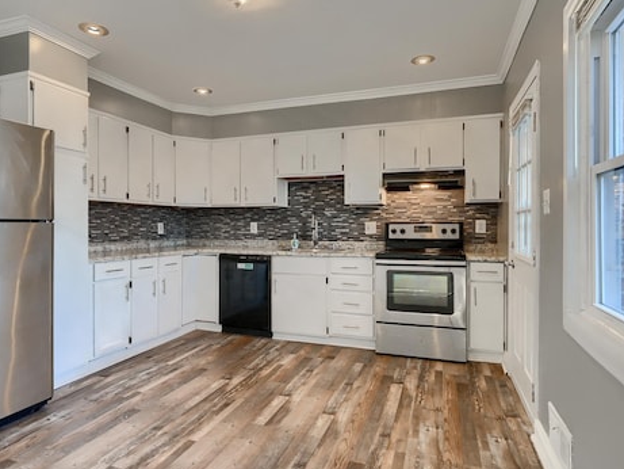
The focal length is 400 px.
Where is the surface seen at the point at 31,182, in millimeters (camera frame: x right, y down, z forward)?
(-1677, -313, 2344)

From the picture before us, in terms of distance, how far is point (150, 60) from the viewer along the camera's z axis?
3173mm

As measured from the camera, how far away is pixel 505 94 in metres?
3.44

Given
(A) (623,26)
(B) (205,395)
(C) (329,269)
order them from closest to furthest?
1. (A) (623,26)
2. (B) (205,395)
3. (C) (329,269)

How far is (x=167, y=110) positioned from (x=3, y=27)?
1.84 m

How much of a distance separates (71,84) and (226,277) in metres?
2.25

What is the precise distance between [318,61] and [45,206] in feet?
7.36

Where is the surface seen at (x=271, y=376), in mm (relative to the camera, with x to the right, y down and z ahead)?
(-318, 1089, 3123)

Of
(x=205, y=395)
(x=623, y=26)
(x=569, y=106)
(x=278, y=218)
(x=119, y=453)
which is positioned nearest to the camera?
(x=623, y=26)

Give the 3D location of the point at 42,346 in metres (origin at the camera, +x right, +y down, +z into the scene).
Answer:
(-1.67, 0.69, 2.45)

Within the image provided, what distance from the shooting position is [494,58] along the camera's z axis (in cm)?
322

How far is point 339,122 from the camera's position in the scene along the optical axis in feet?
13.5

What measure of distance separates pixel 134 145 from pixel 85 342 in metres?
1.86

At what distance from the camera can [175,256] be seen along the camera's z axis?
403cm

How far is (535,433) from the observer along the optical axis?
2.21 metres

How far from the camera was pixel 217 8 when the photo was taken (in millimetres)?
2394

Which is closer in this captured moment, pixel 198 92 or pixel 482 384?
pixel 482 384

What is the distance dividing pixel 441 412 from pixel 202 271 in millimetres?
2764

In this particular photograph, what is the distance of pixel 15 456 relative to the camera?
6.59 ft

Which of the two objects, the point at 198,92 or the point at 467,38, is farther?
the point at 198,92

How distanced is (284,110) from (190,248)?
77.5 inches

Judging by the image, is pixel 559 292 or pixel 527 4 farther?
pixel 527 4

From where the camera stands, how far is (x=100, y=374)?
3.11 meters
